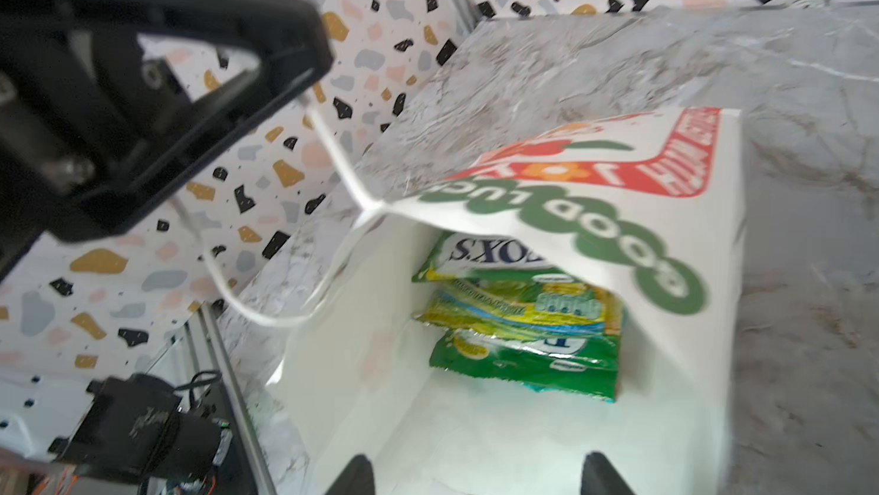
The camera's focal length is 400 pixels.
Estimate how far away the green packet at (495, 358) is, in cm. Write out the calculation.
Actual span ≈ 13.5 cm
Edges: (430, 355), (617, 366)
Span in pixels = √((617 − 430)² + (366 − 355)²) = 187 px
Depth = focal length × actual span ÷ span in pixels = 400 × 13.5 ÷ 187 = 28.9 cm
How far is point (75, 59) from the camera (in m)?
0.098
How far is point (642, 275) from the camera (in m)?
0.084
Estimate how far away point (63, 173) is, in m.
0.099
